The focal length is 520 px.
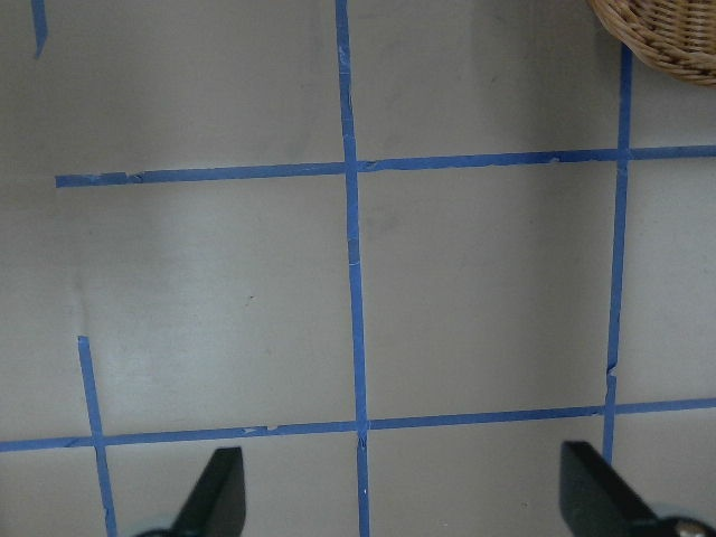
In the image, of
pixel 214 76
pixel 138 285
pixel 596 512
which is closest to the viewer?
pixel 596 512

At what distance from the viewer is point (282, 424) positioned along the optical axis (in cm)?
48.7

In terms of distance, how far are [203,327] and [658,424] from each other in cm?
44.2

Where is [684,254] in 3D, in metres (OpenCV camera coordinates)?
(0.293, -0.013, 0.470)

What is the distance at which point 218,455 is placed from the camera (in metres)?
0.14

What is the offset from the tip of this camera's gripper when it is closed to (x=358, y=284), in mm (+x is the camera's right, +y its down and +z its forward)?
(-13, -43, 304)

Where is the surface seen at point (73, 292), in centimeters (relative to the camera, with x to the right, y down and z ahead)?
(-25.2, 2.1, 45.6)

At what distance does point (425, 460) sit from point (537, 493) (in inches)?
4.66

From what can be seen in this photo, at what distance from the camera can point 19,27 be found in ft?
1.36

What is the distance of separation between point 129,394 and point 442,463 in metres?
0.30

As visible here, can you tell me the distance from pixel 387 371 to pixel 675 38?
0.37 m

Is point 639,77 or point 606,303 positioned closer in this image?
point 639,77

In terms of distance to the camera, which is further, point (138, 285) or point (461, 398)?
point (461, 398)

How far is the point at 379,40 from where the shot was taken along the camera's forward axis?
42.5cm

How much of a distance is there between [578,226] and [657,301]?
105 mm

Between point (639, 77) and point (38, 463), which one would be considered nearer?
point (639, 77)

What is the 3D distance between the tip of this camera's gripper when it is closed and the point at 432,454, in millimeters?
364

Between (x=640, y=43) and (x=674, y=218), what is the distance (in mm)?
174

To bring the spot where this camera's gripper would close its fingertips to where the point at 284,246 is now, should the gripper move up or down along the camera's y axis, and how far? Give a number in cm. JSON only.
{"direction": "up", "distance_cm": 7.7}

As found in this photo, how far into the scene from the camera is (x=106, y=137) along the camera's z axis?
1.416 feet

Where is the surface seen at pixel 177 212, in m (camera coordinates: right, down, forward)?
(-0.157, -0.048, 0.446)

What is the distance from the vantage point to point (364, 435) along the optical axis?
1.614 feet

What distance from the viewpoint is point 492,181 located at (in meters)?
0.45

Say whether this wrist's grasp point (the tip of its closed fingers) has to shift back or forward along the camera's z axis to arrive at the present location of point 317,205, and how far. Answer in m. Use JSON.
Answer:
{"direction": "forward", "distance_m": 0.289}

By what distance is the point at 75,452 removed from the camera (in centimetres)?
48.4

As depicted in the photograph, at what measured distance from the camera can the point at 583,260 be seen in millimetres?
467

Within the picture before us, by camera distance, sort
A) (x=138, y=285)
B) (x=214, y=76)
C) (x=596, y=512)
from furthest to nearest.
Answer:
(x=138, y=285) > (x=214, y=76) > (x=596, y=512)
